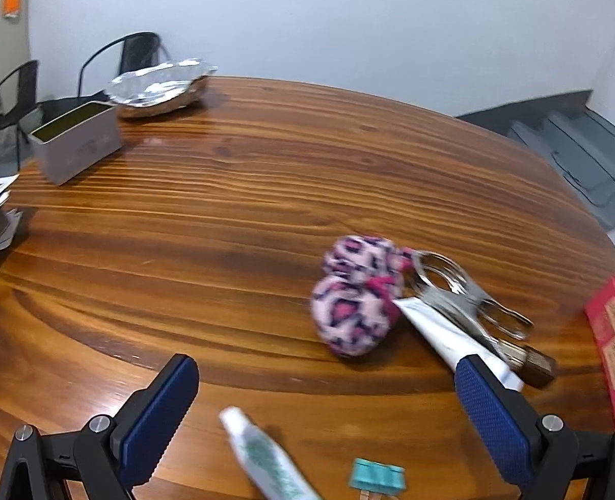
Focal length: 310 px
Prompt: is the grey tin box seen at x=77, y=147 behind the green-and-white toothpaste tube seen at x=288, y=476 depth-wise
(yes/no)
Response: yes

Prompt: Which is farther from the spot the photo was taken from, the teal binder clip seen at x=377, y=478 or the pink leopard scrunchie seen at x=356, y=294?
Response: the pink leopard scrunchie

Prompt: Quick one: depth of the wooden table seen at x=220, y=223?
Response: 10.1in

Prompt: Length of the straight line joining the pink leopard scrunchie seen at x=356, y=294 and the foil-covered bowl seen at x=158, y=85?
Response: 22.2in

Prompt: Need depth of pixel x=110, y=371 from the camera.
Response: 6.1in

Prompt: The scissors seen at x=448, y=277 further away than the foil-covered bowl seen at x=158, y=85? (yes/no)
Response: no

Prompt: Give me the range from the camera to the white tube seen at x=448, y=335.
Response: 6.8in

